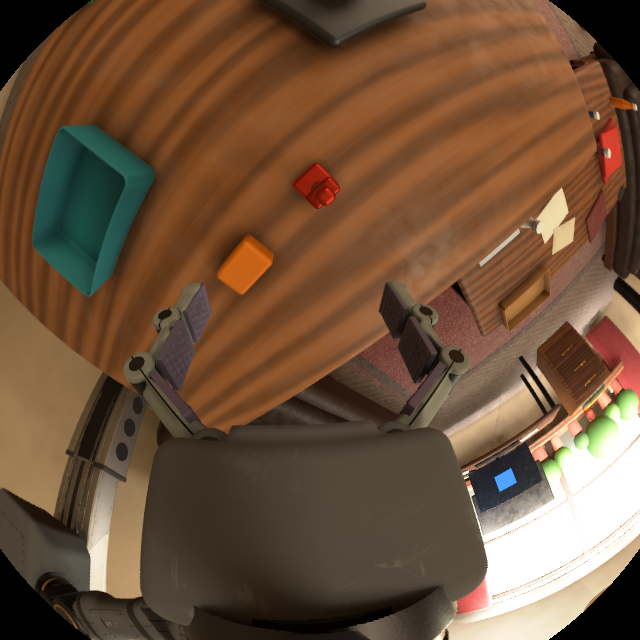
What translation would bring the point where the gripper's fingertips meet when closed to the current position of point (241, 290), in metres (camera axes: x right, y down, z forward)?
(-0.069, -0.017, 0.101)

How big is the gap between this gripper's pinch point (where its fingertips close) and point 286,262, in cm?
12.7

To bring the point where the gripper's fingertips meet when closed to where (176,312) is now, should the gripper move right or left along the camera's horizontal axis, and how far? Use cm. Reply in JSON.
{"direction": "left", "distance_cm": 5.5}

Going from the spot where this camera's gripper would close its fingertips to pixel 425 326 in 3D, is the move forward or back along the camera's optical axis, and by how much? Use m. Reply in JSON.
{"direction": "back", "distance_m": 0.034}

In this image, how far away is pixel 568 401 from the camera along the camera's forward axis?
1.383 metres

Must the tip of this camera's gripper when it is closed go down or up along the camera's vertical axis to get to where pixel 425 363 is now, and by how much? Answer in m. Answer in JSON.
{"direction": "down", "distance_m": 0.033}

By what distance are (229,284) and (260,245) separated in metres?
0.052

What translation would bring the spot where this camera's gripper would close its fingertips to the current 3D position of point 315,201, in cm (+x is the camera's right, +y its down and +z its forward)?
(1.1, -6.8, 1.3)

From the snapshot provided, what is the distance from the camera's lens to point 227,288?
265 mm

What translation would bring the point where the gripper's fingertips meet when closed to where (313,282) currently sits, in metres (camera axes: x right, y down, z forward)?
(0.007, -0.029, 0.134)

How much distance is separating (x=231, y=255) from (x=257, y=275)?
0.111ft

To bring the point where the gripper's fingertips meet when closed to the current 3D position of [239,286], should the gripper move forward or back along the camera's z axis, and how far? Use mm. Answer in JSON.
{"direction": "forward", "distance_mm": 98}

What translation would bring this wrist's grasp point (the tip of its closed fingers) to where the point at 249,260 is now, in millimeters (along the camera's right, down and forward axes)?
(-55, -44, 82)

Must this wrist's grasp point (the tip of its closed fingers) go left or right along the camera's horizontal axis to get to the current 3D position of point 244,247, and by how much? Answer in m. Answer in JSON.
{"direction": "left", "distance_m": 0.058}

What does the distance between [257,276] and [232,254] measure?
0.113ft

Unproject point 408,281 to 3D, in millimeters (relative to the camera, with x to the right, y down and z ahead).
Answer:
(112, -49, 283)

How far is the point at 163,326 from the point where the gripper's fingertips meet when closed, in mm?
76

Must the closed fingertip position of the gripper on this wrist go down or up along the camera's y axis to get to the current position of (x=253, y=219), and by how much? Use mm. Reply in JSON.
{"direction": "up", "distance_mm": 88}

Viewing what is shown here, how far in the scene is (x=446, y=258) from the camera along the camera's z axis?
265mm

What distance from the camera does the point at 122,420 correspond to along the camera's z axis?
1.597 ft
